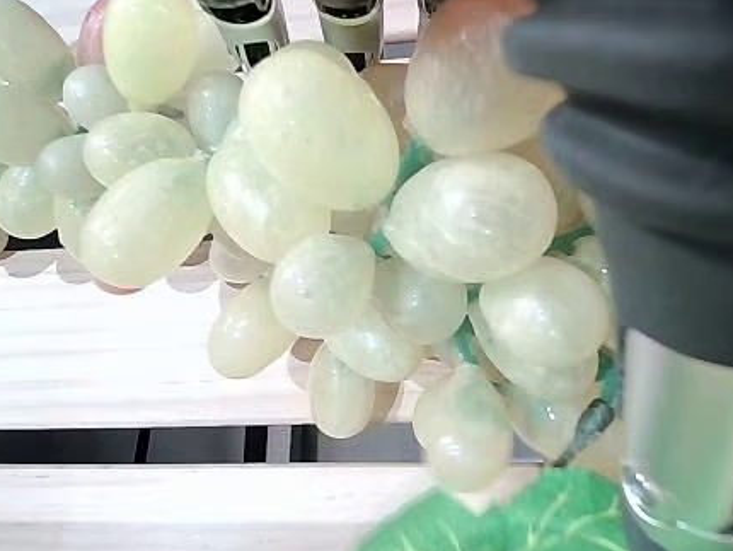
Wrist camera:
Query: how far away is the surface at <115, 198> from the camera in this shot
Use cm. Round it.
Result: The surface at <115, 198> sits about 12 centimeters away.
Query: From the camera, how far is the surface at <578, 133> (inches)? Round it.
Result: Roughly 2 inches from the viewpoint.
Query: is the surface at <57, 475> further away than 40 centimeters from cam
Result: No.
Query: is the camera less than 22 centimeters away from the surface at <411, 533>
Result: Yes.
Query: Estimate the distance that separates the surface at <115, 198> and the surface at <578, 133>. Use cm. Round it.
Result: Estimated: 10 centimeters.
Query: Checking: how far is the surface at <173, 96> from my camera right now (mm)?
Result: About 133 millimeters from the camera.
